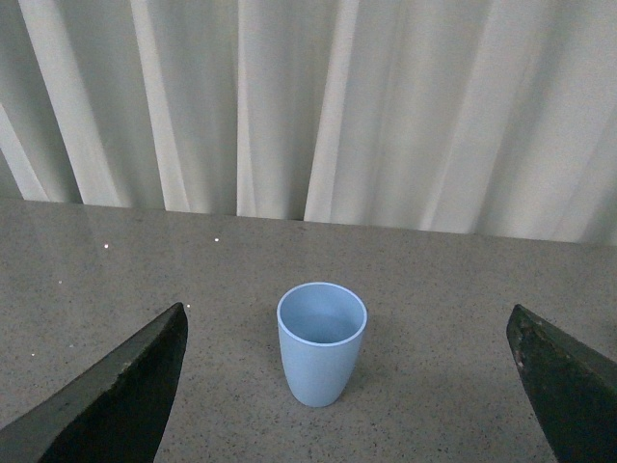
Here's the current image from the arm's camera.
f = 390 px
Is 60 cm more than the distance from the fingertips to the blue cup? Yes.
